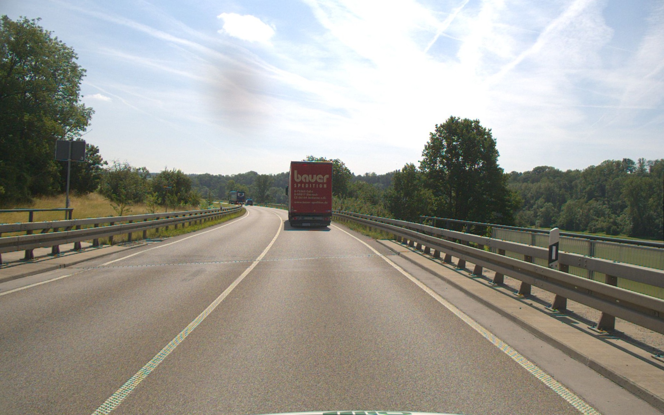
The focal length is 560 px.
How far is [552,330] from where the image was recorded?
6611 millimetres

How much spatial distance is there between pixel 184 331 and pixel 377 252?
38.7ft

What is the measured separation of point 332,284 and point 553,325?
482cm

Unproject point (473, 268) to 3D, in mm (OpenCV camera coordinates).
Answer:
(3205, 1440, 13131)

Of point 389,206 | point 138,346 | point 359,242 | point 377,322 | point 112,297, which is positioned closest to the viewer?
point 138,346

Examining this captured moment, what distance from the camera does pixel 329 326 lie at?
7.08 meters

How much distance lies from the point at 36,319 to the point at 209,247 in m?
11.3

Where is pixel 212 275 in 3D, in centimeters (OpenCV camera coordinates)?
(-271, 146, 1205)

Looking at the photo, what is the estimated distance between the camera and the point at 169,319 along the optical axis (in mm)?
7287

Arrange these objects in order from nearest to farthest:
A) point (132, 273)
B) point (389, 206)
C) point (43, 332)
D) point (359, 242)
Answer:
point (43, 332), point (132, 273), point (359, 242), point (389, 206)

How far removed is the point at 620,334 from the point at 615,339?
27 centimetres

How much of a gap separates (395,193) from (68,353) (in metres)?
71.2

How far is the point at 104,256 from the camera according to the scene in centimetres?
1551

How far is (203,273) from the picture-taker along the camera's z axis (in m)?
12.4

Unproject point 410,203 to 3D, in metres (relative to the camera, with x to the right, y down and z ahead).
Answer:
(10.12, -0.12, 77.60)

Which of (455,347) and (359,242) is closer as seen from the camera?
(455,347)

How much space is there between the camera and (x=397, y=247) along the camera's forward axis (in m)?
19.2

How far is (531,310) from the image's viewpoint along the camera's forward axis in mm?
7895

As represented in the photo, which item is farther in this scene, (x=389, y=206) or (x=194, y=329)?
(x=389, y=206)

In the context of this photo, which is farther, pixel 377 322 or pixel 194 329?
pixel 377 322

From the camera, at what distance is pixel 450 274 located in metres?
12.0

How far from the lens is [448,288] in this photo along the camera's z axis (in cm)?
1038

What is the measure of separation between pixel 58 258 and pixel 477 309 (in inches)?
414
